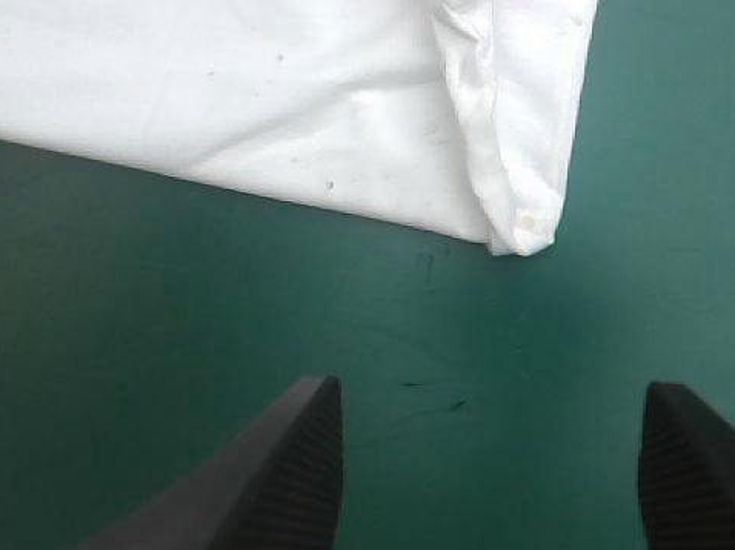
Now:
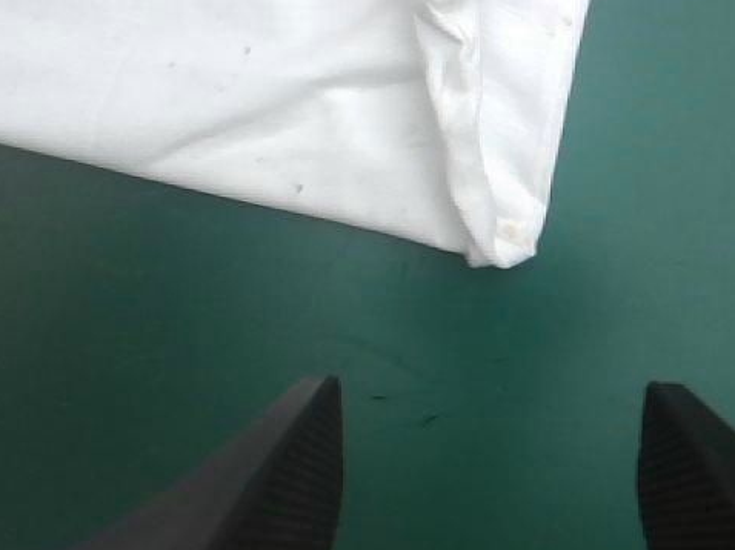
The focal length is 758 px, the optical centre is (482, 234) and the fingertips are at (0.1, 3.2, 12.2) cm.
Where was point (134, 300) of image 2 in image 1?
[179, 296]
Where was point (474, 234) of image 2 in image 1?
[495, 222]
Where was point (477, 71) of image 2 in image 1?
[492, 68]
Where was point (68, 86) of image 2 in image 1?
[117, 97]
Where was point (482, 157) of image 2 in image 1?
[499, 149]
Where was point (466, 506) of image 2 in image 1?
[494, 491]
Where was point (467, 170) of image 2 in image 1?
[485, 161]
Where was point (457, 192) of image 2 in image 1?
[477, 183]
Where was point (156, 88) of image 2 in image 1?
[197, 95]
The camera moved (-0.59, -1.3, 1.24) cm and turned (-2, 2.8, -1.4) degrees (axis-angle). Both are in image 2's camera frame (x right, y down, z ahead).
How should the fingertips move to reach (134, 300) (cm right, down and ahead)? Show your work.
Same point in image 1: (179, 296)
Lens distortion: small
With the camera's turn undone = (179, 296) rotated by (2, -2.8, 1.4) degrees = (135, 262)
Disparity in y = 262 − 300 = -38 px
Pixels from centre = 262 − 234 = 28 px
Depth = (focal length × move down − pixels from centre × move ahead) ÷ disparity = (758 × (-1.3) − 28 × 1.24) ÷ (-38) = (-985.4 − 34.72) ÷ (-38) = -1020.12 ÷ (-38) = 26.8 cm
Right of the camera = (x − centre x) × depth ÷ focal length = (134 − 482) × 26.8 ÷ 758 = -12.3 cm
Down from the camera = (y − centre y) × depth ÷ focal length = (300 − 234) × 26.8 ÷ 758 = 2.3 cm
Offset = (right, down, depth) − fingertips = (-12.3, 2.3, 26.8) − (0.1, 3.2, 12.2) = (-12.4, -0.9, 14.6) cm
Between the fingers? no
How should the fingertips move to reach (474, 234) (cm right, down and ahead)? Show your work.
Same point in image 1: (495, 222)
Lens distortion: small
With the camera's turn undone = (495, 222) rotated by (2, -2.8, 1.4) degrees = (459, 195)
Disparity in y = 195 − 234 = -39 px
Pixels from centre = 195 − 234 = -39 px
Depth = (focal length × move down − pixels from centre × move ahead) ÷ disparity = (758 × (-1.3) − (-39) × 1.24) ÷ (-39) = (-985.4 − (-48.36)) ÷ (-39) = -937.04 ÷ (-39) = 24.0 cm
Right of the camera = (x − centre x) × depth ÷ focal length = (474 − 482) × 24.0 ÷ 758 = -0.3 cm
Down from the camera = (y − centre y) × depth ÷ focal length = (234 − 234) × 24.0 ÷ 758 = 0.0 cm
Offset = (right, down, depth) − fingertips = (-0.3, 0.0, 24.0) − (0.1, 3.2, 12.2) = (-0.4, -3.2, 11.8) cm
Between the fingers? no
